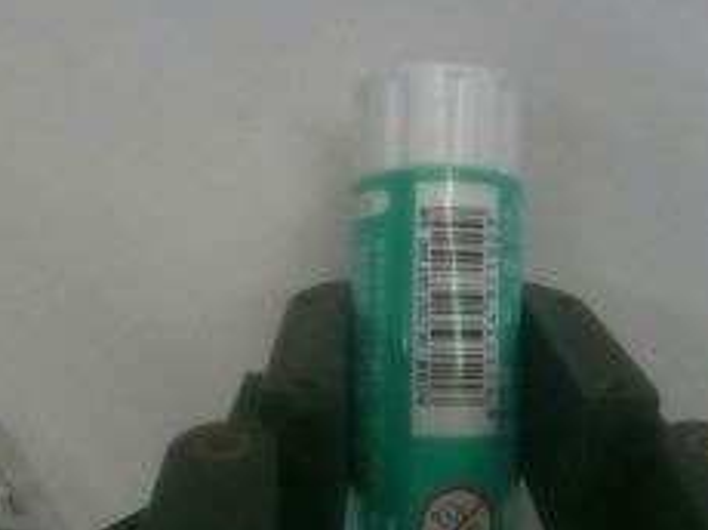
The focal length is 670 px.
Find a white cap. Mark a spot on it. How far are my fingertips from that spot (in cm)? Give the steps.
Where the fingertips would meet: pixel (424, 328), depth ≈ 11.2 cm
White cap: pixel (432, 109), depth ≈ 7.6 cm
Forward = object depth - fingertip depth = 7.6 - 11.2 = -3.6 cm
Right of the fingertips ≈ -0.2 cm
Down from the fingertips ≈ -2.7 cm
Straight-line distance = √(forward² + right² + down²) = √((-3.6)² + (-0.2)² + (-2.7)²) = 4.5 cm
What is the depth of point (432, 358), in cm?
7.4
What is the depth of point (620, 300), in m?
0.115
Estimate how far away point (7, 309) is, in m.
0.117
